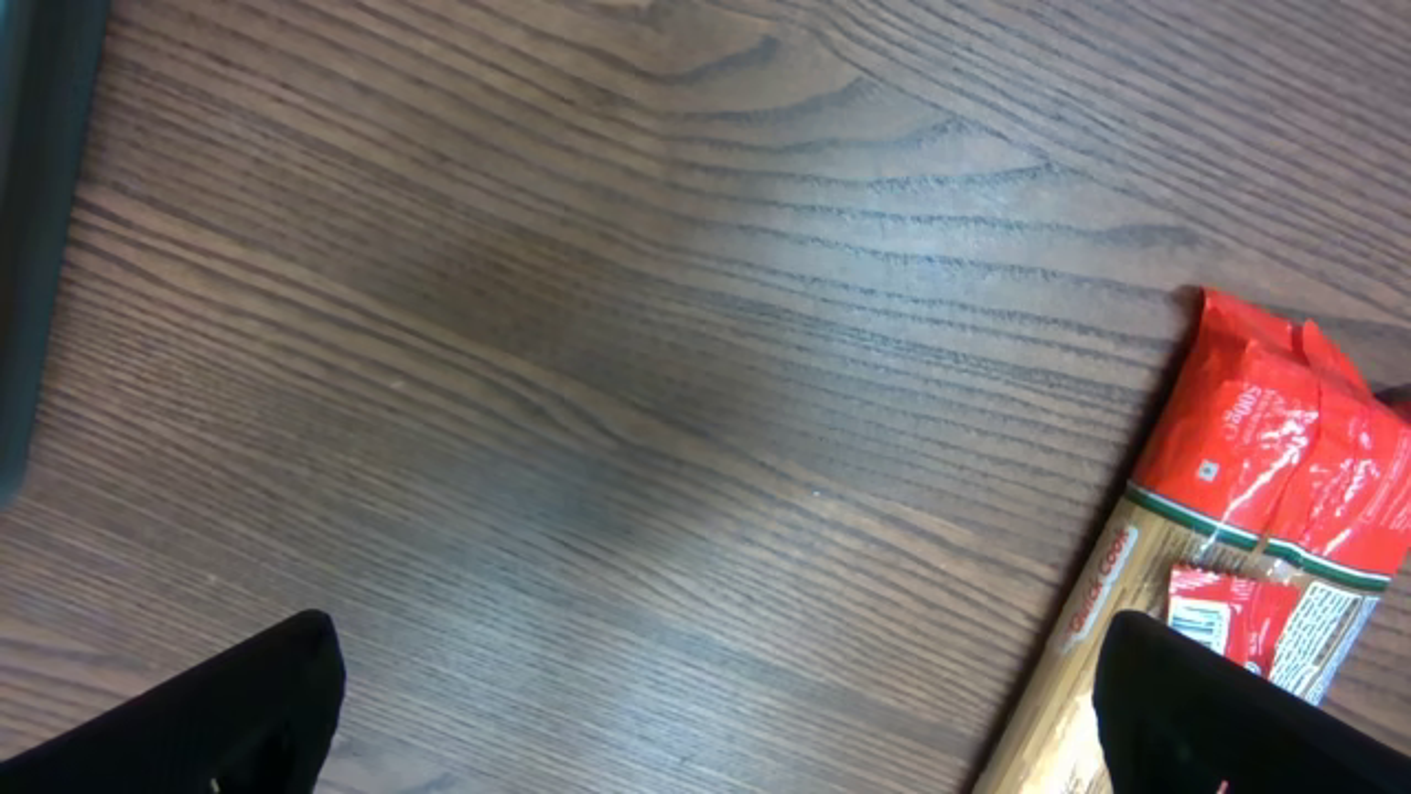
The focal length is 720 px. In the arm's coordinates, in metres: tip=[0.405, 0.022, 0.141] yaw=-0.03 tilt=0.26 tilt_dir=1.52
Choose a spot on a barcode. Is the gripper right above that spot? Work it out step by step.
Barcode: pixel (1202, 620)
Spot straight below the gripper: (702, 414)
Error right in the image ≈ 0.151 m
Error up in the image ≈ -0.054 m
Image right, in the arm's axes = (cos(yaw), sin(yaw)) = (cos(-0.03), sin(-0.03)) = (1.000, -0.030)
Image up, in the arm's axes = (-sin(yaw), cos(yaw)) = (0.030, 1.000)
Move = error right · image right + error up · image up = 0.151 · (1.000, -0.030) + (-0.054) · (0.030, 1.000) = (0.149, -0.059) m
Goal = tip + move = (0.405, 0.022) + (0.149, -0.059) = (0.554, -0.037) m
Distance to move = √(0.149² + (-0.059)²) = 0.160 m
Lined up (within 0.02 m)? 0.160 ≥ 0.02, so no
